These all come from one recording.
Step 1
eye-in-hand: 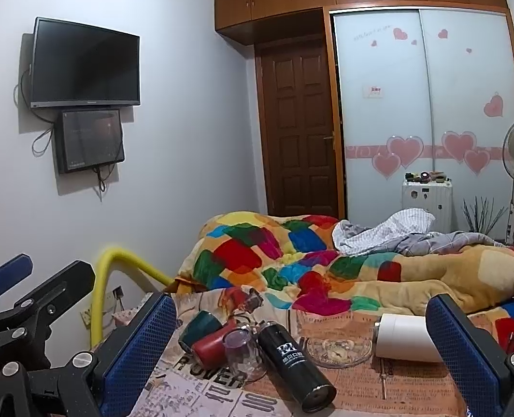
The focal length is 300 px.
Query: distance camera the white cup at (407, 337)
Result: Roughly 0.43 metres.
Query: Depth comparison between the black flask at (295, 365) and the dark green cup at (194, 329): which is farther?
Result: The dark green cup, by depth.
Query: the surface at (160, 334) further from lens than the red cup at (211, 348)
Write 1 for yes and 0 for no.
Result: 0
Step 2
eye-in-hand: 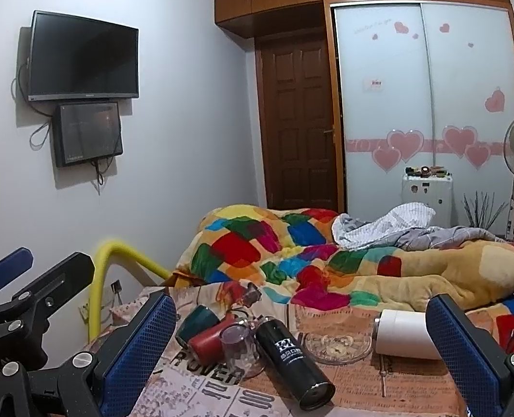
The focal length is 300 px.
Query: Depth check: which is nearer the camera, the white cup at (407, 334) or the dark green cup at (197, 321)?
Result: That's the white cup.
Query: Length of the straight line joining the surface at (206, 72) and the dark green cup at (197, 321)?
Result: That's roughly 2.26 metres.
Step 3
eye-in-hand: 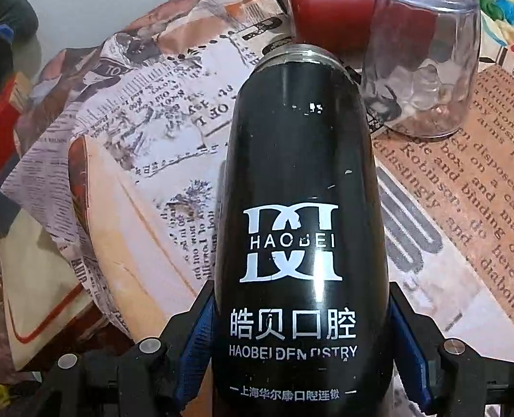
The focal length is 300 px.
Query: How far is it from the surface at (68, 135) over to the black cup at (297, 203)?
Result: That's roughly 0.32 metres.
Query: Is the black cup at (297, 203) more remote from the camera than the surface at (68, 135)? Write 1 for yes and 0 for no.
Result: 0
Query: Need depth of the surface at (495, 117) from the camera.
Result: The surface at (495, 117) sits about 0.15 metres away.
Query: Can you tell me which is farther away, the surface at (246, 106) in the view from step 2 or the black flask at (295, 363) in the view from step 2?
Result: The more distant is the surface at (246, 106) in the view from step 2.
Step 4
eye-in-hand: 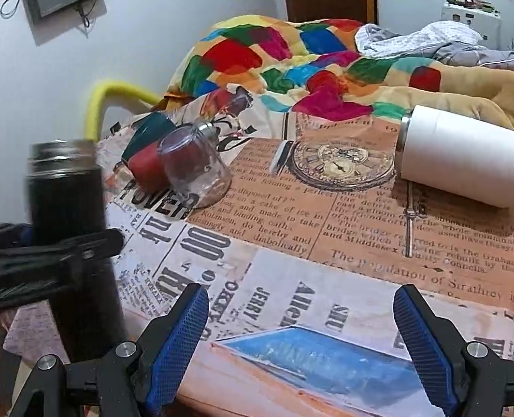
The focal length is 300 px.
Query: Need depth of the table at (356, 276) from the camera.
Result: I'd say 0.25 metres.
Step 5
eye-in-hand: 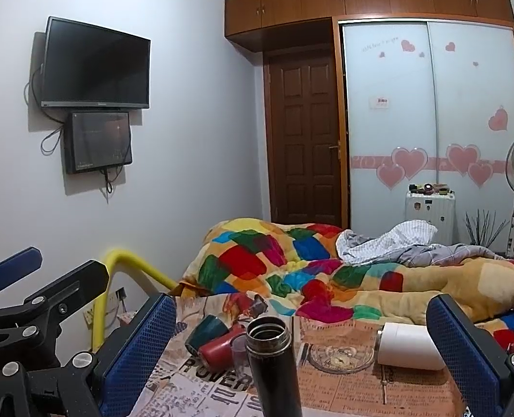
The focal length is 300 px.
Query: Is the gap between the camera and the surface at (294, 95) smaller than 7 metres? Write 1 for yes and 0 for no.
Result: 1
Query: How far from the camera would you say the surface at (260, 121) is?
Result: Roughly 3.18 metres.
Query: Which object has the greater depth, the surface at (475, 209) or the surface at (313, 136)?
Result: That's the surface at (313, 136).
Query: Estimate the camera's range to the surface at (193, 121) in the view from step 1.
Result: Estimated at 2.25 metres.
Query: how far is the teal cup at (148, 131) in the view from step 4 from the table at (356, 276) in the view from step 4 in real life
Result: My estimate is 0.35 metres.
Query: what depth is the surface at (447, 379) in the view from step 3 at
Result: Looks like 0.06 metres.
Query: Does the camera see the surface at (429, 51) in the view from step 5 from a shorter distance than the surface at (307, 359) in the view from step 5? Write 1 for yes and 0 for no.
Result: 0
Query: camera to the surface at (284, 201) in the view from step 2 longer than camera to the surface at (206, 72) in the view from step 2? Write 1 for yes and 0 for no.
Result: 1
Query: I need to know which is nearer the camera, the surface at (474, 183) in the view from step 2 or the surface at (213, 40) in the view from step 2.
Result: The surface at (474, 183) in the view from step 2 is closer to the camera.
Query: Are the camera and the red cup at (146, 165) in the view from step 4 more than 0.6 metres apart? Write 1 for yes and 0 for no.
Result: 0
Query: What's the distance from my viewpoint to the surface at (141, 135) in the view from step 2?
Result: It's about 1.74 metres away.
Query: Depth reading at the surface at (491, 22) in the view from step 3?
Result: The surface at (491, 22) in the view from step 3 sits about 0.34 metres away.
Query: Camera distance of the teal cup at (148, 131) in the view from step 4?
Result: Depth: 0.42 metres.
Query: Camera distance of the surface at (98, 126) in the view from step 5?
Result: I'd estimate 1.32 metres.
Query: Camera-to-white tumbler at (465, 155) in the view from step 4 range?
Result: It's roughly 0.23 metres from the lens.
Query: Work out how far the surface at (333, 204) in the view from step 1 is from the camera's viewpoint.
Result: About 3.01 metres.
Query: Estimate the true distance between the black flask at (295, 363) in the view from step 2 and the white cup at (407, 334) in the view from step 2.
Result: That's roughly 0.19 metres.
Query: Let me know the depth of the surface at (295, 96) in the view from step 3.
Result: It's about 0.11 metres away.
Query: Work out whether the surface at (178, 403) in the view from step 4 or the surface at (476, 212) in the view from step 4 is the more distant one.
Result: The surface at (476, 212) in the view from step 4 lies farther out.
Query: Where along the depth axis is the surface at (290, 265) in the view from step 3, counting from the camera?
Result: That's 0.08 metres.
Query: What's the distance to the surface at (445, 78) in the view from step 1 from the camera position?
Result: Depth: 1.77 metres.
